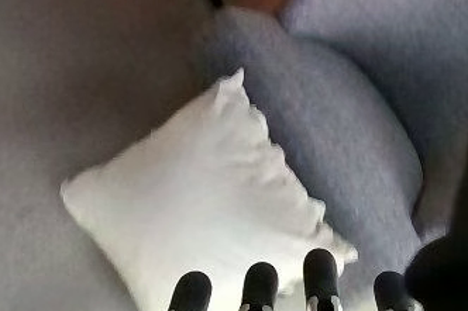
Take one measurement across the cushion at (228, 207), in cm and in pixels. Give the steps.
Actual size ≈ 34.2 cm
Opposite edges: (121, 275), (289, 169)
Apparent size = √((289 - 121)² + (275 - 169)²) = 199 px
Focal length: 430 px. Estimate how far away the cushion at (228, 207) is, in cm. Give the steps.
Distance = focal length · actual size / apparent size = 430 · 34.2 / 199 = 73.9 cm
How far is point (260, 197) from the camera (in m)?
0.713
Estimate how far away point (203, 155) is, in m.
0.715
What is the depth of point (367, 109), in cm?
104.5
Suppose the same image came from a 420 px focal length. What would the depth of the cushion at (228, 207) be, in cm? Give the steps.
Distance = focal length · actual size / apparent size = 420 · 34.2 / 199 = 72.2 cm
